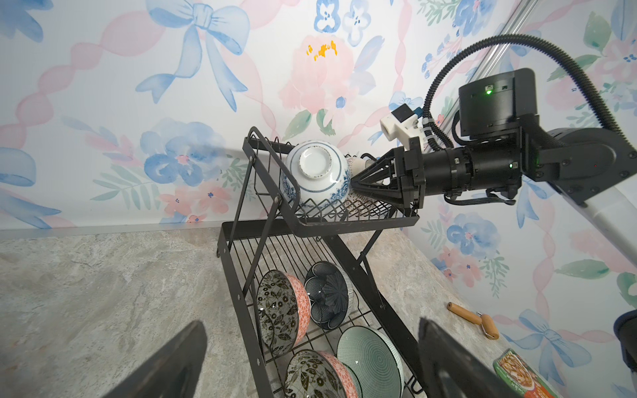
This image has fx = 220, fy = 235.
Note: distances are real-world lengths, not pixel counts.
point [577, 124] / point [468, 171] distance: 23.7 inches
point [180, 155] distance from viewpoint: 17.2 inches
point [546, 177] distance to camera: 9.4 inches
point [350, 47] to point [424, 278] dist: 25.3 inches
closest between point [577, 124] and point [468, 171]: point [468, 171]
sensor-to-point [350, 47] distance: 19.2 inches
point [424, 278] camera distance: 27.6 inches
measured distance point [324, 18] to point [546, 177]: 16.8 inches
